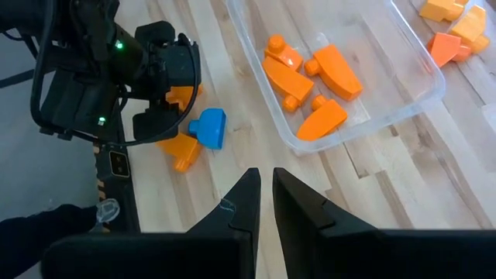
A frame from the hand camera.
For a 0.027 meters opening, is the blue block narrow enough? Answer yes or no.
no
